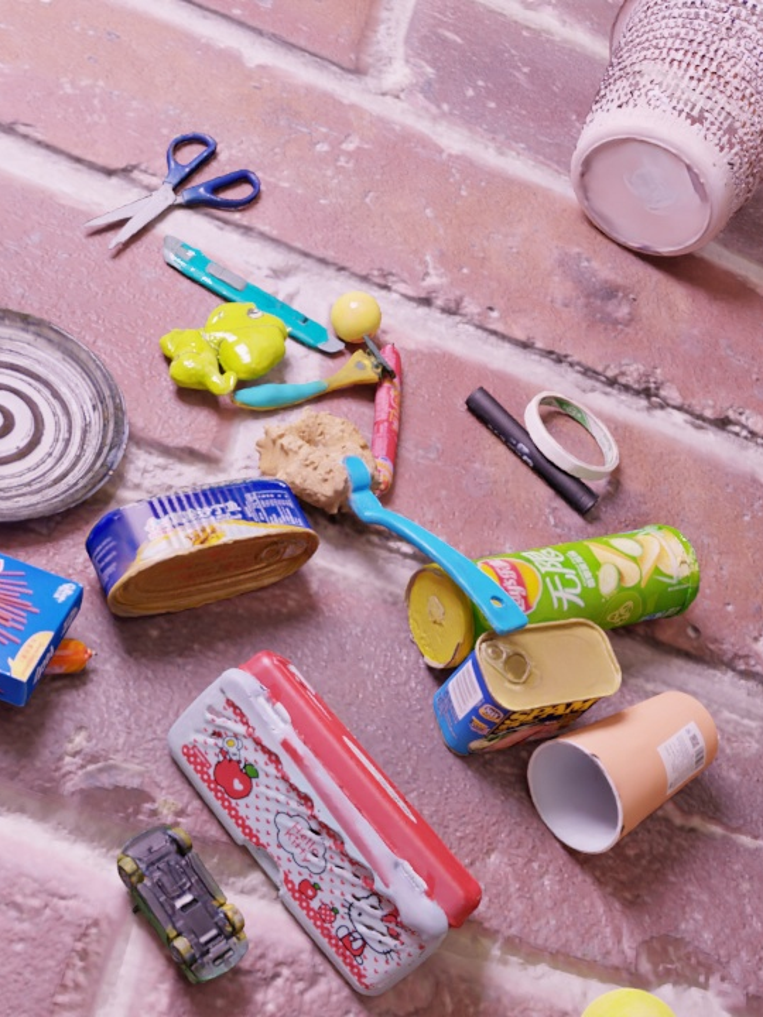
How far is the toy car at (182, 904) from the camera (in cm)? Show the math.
Edge pixels: (137, 835), (229, 970)
Real size across the line of sight ≈ 9.2 cm
Size in pixels = √((229 - 137)² + (970 - 835)²) = 163 px
Focal length ≈ 1300 px
Distance from the camera = focal length · real size / size in pixels = 1300 · 9.2 / 163 = 73.4 cm
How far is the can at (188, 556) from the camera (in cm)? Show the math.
Edge pixels: (96, 573), (305, 514)
Real size across the line of sight ≈ 14.1 cm
Size in pixels = √((305 - 96)² + (573 - 514)²) = 217 px
Distance from the camera = focal length · real size / size in pixels = 1300 · 14.1 / 217 = 84.5 cm
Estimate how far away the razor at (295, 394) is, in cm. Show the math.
Edge pixels: (237, 405), (379, 351)
Real size across the line of sight ≈ 11.5 cm
Size in pixels = √((379 - 237)² + (405 - 351)²) = 152 px
Distance from the camera = focal length · real size / size in pixels = 1300 · 11.5 / 152 = 98.4 cm
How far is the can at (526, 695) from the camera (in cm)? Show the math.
Edge pixels: (433, 709), (615, 656)
Real size across the line of sight ≈ 12.6 cm
Size in pixels = √((615 - 433)² + (709 - 656)²) = 190 px
Distance from the camera = focal length · real size / size in pixels = 1300 · 12.6 / 190 = 86.2 cm
